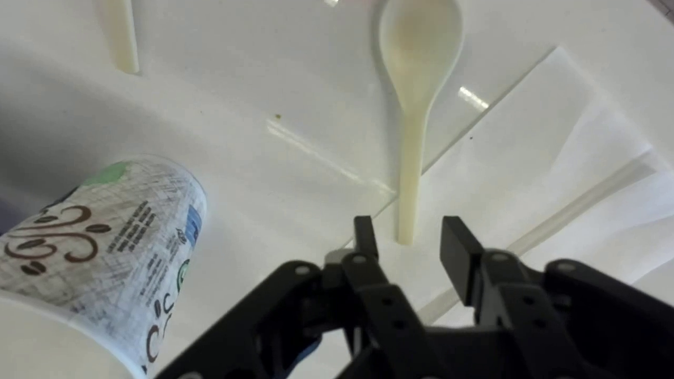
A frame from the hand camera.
how about the white paper at 532,147, is it farther than 0.4 metres from the camera -> no
Can you tell how far the spoon at 415,121 is from the camera? Roughly is fine. Use a full sentence. -> Along the camera's viewing axis, the spoon at 415,121 is 0.20 metres out.
Give me the range from the camera to the point at 407,173. Roughly is fine. Use a full sentence. -> The distance from the camera to the point at 407,173 is 0.22 metres.
i need the depth for the point at 280,361
Roughly is fine. Use a full sentence. -> The camera is separated from the point at 280,361 by 0.10 metres.
Where along the depth axis is the point at 532,225, counting from the camera? Roughly is fine. Use a full sentence. -> The point at 532,225 lies at roughly 0.23 metres from the camera.
Determine the distance from the spoon at 415,121 to the point at 407,173. Roughly is fine. Use a full sentence. -> The point at 407,173 lies at a distance from the spoon at 415,121 of about 0.03 metres.
How far does the camera sit from the point at 484,92? Roughly is fine. Use a full sentence. -> Along the camera's viewing axis, the point at 484,92 is 0.19 metres out.
